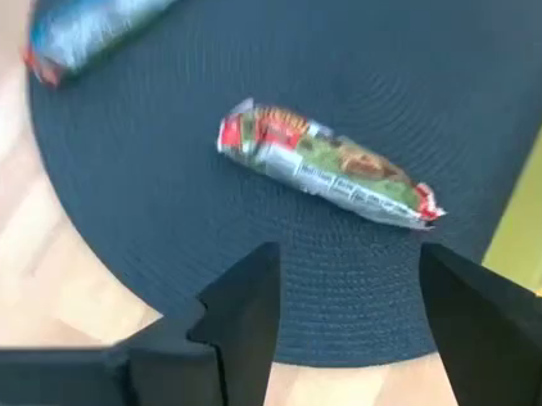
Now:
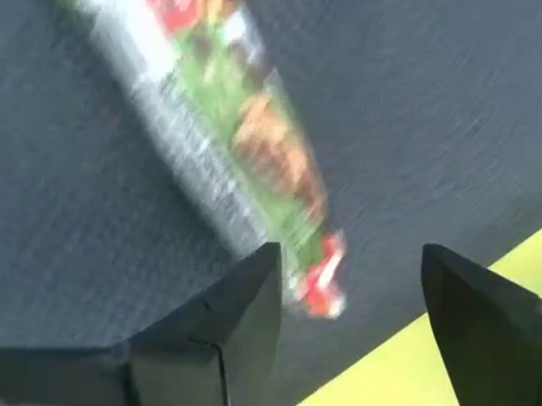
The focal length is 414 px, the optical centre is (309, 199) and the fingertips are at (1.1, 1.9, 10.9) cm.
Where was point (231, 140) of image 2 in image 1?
[341, 170]
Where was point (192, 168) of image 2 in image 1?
[334, 189]
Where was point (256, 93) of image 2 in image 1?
[338, 146]
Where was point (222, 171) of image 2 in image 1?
[348, 182]
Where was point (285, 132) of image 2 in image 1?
[363, 153]
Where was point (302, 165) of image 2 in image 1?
[379, 161]
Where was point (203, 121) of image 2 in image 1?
[326, 170]
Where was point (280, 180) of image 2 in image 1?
[373, 172]
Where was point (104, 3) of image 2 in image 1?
[266, 156]
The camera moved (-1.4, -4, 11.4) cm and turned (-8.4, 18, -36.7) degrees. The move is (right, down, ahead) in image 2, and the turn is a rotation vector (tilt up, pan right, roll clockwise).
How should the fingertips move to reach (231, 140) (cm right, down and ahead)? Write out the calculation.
Same point in image 1: (341, 170)
Lens distortion: small
With the camera's turn undone = (341, 170) rotated by (8.4, -18, 36.7) degrees = (248, 95)
Shift in y = 95 - 140 = -45 px
Pixels from centre = 95 - 199 = -104 px
Depth = (focal length * move down - pixels from centre * move ahead) / shift = (414 * (-4) - (-104) * 11.4) / (-45) = (-1656 - (-1185.6)) / (-45) = -470.4 / (-45) = 10.5 cm
Right of the camera = (x - centre x) * depth / focal length = (231 - 309) * 10.5 / 414 = -2.0 cm
Down from the camera = (y - centre y) * depth / focal length = (140 - 199) * 10.5 / 414 = -1.5 cm
From the fingertips = (right, down, depth) - fingertips = (-2.0, -1.5, 10.5) - (1.1, 1.9, 10.9) = (-3.1, -3.4, -0.4) cm
Would closing now pinch that exact spot? no
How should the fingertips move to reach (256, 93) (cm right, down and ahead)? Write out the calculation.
Same point in image 1: (338, 146)
Lens distortion: small, but the parallax is too slight for a reliable depth
Depth ≈ 11.2 cm
Right of the camera = (x - centre x) * depth / focal length = (256 - 309) * 11.2 / 414 = -1.4 cm
Down from the camera = (y - centre y) * depth / focal length = (93 - 199) * 11.2 / 414 = -2.9 cm
From the fingertips = (right, down, depth) - fingertips = (-1.4, -2.9, 11.2) - (1.1, 1.9, 10.9) = (-2.5, -4.8, 0.3) cm
Would closing now pinch that exact spot? no
